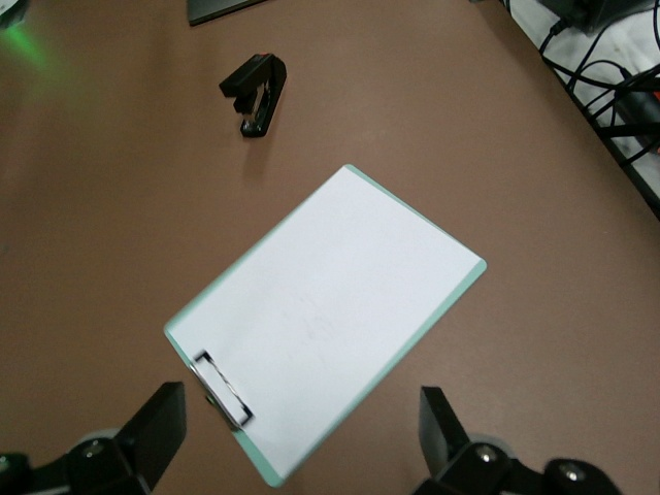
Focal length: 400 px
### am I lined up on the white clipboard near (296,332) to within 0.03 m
no

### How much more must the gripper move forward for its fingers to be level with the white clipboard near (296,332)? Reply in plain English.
Looking down the gripper's axis, the fingertips are behind the white clipboard near (296,332) by 0.262 m.

